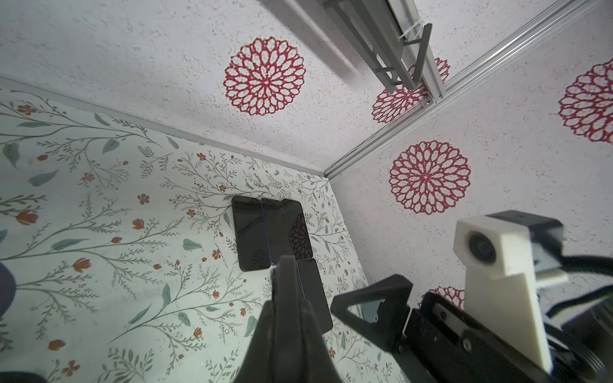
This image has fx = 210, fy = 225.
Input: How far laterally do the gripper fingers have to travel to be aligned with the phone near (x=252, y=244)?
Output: left: 0.077m
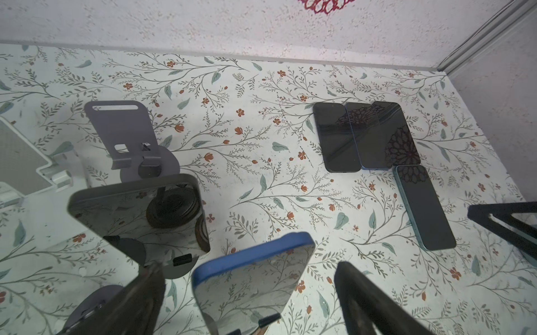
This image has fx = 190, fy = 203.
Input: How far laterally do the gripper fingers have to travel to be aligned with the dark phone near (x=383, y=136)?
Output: right: 0.261m
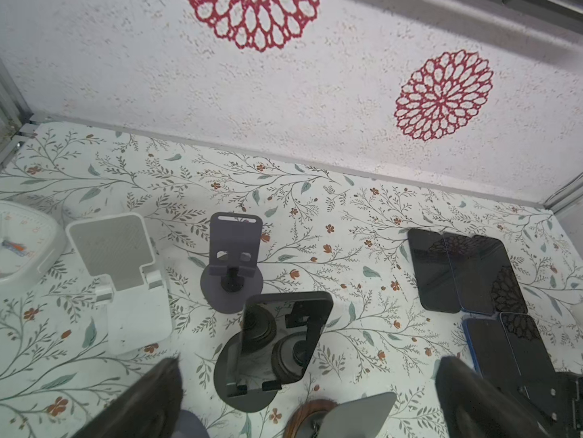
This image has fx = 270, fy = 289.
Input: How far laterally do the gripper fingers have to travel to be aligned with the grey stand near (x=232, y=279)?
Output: left: 0.118m
